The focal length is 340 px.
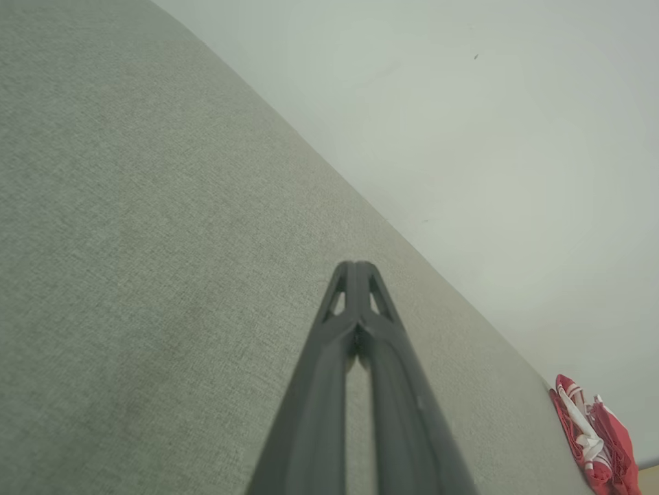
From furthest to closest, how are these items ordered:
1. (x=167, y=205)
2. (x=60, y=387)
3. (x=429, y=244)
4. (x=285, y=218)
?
(x=429, y=244), (x=285, y=218), (x=167, y=205), (x=60, y=387)

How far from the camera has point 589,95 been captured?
1.766 feet

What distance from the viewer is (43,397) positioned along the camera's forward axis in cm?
12.5

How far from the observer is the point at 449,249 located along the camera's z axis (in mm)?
719

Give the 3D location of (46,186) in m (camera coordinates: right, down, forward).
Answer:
(-0.143, -0.031, 0.169)

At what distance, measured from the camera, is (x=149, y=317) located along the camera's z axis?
0.552ft

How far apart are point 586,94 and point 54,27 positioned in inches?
27.89

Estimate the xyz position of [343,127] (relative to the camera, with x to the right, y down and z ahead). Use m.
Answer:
(0.027, -0.220, 0.617)

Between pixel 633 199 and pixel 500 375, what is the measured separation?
489 millimetres

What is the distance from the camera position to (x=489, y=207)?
0.660 m

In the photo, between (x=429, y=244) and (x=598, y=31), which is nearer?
(x=598, y=31)

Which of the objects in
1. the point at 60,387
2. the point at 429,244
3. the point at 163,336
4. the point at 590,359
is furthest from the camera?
the point at 590,359

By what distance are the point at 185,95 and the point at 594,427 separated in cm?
75.3

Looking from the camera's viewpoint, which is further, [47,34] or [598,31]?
[598,31]

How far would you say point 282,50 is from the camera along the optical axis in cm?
56.6

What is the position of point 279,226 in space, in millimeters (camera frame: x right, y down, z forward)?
(-40, -17, 274)

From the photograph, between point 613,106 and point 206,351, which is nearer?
point 206,351

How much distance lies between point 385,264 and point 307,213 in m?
0.110

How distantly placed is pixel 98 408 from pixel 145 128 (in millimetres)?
186

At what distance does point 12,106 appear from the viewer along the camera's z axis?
18.3 cm

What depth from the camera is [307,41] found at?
1.818 ft

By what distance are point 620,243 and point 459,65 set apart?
1.676 ft

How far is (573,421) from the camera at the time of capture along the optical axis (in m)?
0.520
